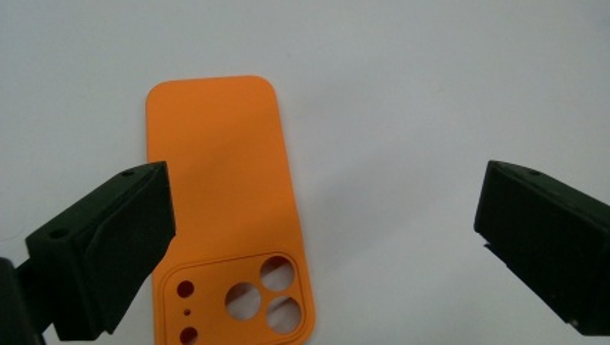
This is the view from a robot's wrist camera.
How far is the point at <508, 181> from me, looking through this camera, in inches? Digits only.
3.0
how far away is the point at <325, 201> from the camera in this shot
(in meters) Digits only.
0.187
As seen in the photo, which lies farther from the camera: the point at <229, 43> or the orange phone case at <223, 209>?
point at <229, 43>
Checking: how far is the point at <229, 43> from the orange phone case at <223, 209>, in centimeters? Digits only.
11.8
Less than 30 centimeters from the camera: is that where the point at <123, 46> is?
Yes
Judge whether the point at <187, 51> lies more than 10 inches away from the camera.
No
